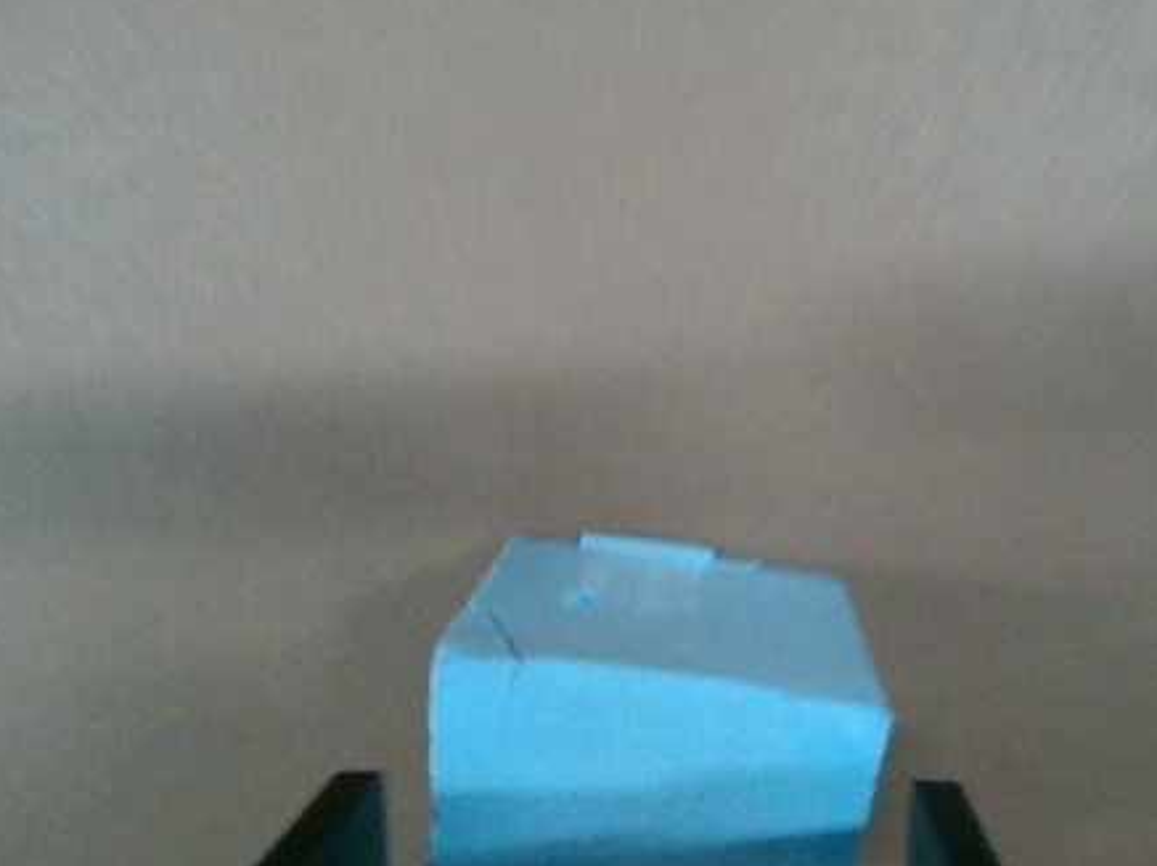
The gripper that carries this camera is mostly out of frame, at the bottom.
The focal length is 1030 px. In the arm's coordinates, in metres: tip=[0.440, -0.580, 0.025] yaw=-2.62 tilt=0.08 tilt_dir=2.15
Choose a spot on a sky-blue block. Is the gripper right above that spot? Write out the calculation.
Sky-blue block: pixel (647, 851)
Where the gripper would land: (648, 852)
Offset right in the picture ~ 0.002 m
Offset up in the picture ~ 0.016 m
Picture right, in the arm's axes = (cos(yaw), sin(yaw)) = (cos(-2.62), sin(-2.62)) = (-0.867, -0.498)
Picture up, in the arm's axes = (-sin(yaw), cos(yaw)) = (0.498, -0.867)
Move = offset right * picture right + offset up * picture up = 0.002 * (-0.867, -0.498) + 0.016 * (0.498, -0.867) = (0.006, -0.015) m
Target = tip + move = (0.440, -0.580) + (0.006, -0.015) = (0.446, -0.595) m
Length of the move = sqrt(0.006**2 + (-0.015)**2) = 0.016 m
Lined up (within 0.02 m)? 0.016 < 0.02, so yes
